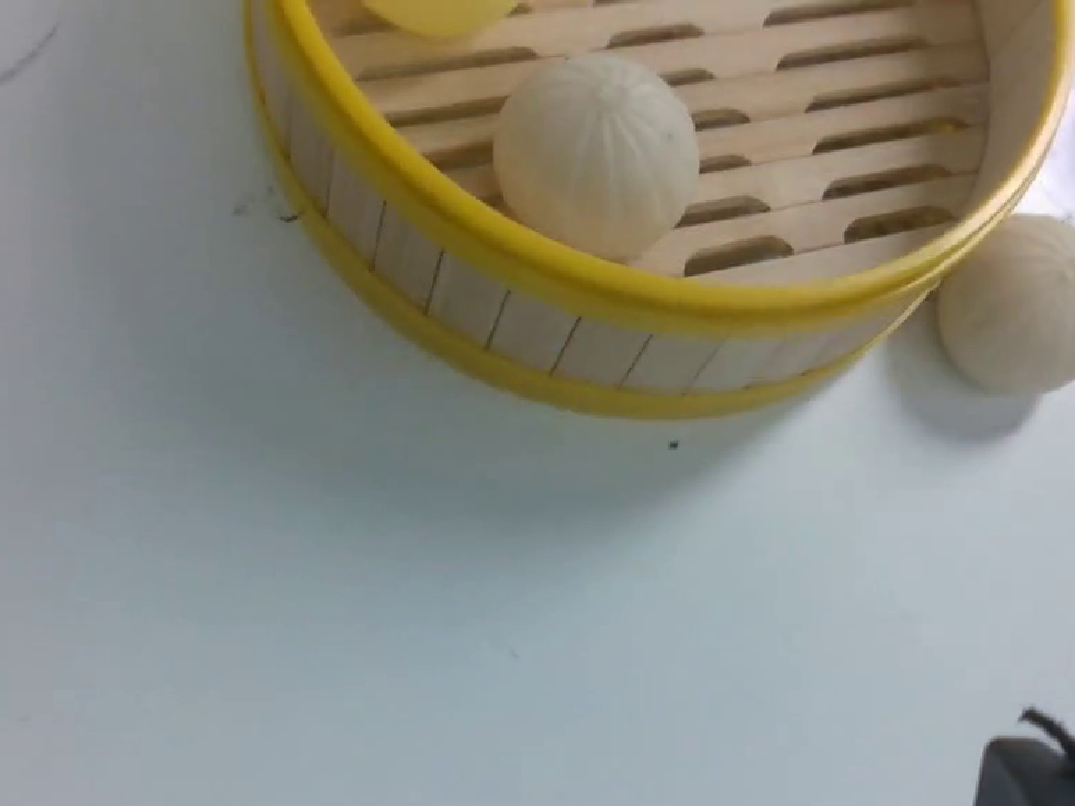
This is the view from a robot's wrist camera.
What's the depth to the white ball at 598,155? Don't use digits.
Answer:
three hundred two millimetres
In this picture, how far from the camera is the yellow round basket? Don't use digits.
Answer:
three hundred fifty-six millimetres
